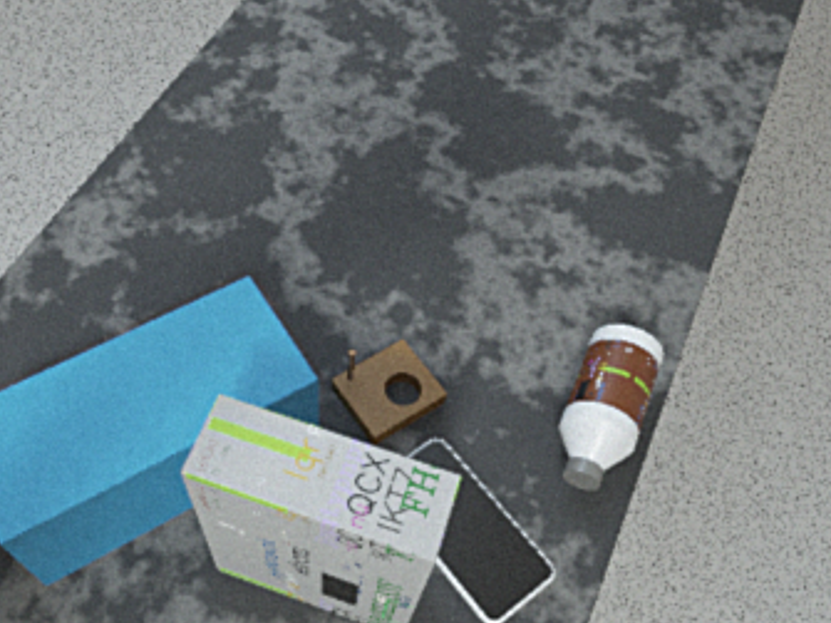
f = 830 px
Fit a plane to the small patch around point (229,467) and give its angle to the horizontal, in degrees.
0 deg
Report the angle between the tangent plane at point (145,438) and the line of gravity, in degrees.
90 deg
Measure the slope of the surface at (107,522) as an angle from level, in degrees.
90 deg
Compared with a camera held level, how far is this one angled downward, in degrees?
56 deg
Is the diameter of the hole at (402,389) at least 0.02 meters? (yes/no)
Yes
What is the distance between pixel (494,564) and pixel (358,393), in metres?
0.18 meters
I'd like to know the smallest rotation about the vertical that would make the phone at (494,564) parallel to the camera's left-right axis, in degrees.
51 deg
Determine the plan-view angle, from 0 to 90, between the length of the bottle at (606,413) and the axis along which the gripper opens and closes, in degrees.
64 deg
